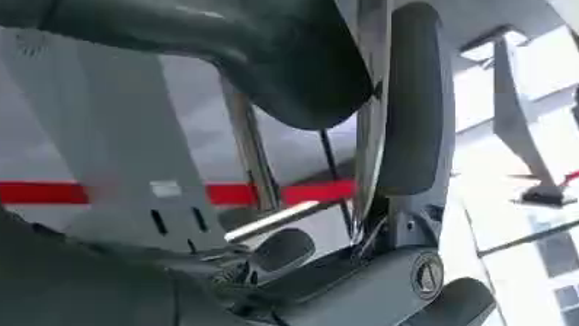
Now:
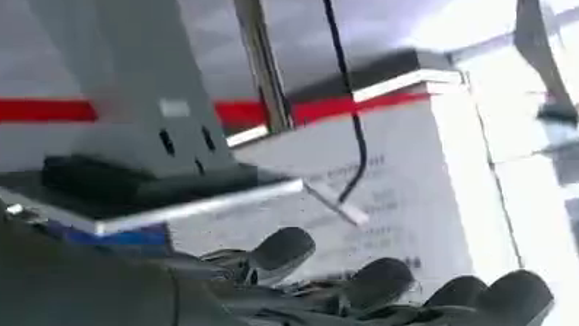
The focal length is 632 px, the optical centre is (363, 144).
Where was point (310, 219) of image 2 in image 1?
hidden
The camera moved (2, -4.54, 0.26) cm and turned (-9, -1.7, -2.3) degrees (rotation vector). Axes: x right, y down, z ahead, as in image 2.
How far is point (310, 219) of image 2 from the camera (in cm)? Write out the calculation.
Same point in image 1: hidden, so can't triangulate
Depth: about 599.1 cm
